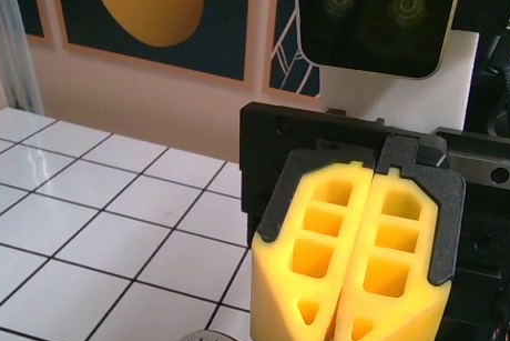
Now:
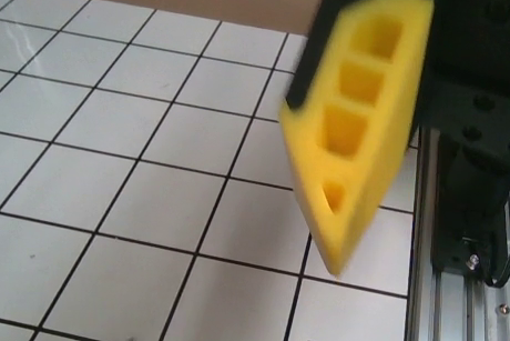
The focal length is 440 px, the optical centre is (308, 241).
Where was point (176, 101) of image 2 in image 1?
[177, 228]
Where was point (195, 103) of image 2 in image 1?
[195, 231]
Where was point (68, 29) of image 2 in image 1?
[86, 157]
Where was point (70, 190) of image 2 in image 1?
[60, 305]
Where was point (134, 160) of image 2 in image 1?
[130, 280]
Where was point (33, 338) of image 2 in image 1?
out of view
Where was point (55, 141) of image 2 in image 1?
[55, 257]
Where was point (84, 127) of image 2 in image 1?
[86, 245]
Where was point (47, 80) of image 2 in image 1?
[57, 200]
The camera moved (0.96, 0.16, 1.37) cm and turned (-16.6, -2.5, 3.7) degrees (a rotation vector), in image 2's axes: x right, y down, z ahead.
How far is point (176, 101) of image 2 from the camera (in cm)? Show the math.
Match in image 1: (177, 228)
Lens distortion: small
With the camera's turn undone = (177, 228) rotated by (16.6, 2.5, -3.7) degrees = (187, 105)
Parallax in x = 187 - 176 = 11 px
Pixels from centre = 187 - 308 = -121 px
Depth = (focal length * move right - pixels from centre * move ahead) / parallax = (440 * 0.96 - (-121) * 1.37) / 11 = (422.4 - (-165.77)) / 11 = 588.17 / 11 = 53.5 cm
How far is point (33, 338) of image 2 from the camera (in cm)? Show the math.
Match in image 1: out of view, so can't triangulate
Depth by eye: about 35.3 cm
